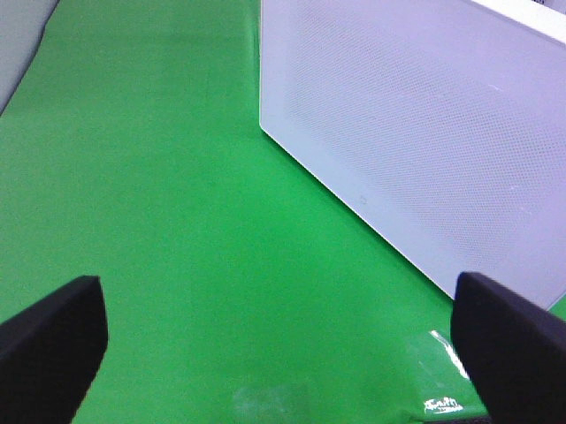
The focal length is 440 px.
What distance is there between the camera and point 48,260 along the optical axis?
15.61 inches

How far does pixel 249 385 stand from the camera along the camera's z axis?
1.085 ft

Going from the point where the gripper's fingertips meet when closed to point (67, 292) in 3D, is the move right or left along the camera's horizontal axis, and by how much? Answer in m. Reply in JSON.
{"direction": "left", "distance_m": 0.050}

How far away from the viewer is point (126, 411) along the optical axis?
1.041 ft

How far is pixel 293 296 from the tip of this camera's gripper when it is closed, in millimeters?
265

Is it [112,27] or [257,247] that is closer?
[257,247]

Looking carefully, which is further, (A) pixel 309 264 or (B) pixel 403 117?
(A) pixel 309 264

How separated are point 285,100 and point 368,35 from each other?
13.8cm

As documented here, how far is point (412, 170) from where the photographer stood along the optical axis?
0.33 m

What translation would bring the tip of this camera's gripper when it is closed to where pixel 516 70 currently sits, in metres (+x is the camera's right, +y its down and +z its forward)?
(0.125, -0.097, 0.112)

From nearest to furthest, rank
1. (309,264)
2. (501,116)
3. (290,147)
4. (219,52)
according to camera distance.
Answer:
1. (501,116)
2. (309,264)
3. (290,147)
4. (219,52)

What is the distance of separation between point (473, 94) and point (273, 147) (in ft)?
0.88

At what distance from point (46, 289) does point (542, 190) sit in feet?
1.25

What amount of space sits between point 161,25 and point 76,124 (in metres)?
0.23

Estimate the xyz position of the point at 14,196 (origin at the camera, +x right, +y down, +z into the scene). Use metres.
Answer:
(-0.268, 0.004, 0.443)

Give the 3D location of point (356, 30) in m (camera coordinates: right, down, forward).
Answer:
(0.054, -0.116, 0.313)

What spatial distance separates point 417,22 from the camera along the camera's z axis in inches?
10.60

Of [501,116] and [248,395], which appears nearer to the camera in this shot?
[501,116]

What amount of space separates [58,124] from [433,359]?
1.529 feet

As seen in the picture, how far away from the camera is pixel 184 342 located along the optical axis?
13.80 inches

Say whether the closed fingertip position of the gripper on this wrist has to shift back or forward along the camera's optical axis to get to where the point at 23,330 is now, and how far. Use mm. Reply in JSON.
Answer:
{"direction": "back", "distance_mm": 33}

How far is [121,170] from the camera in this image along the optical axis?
470 mm

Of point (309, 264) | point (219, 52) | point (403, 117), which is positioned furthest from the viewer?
point (219, 52)

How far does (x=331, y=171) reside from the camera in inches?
16.89

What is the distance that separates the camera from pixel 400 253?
0.41 m

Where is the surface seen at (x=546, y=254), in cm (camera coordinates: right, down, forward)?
(16.5, 3.9, 27.4)

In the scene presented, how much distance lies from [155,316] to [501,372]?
0.31 meters
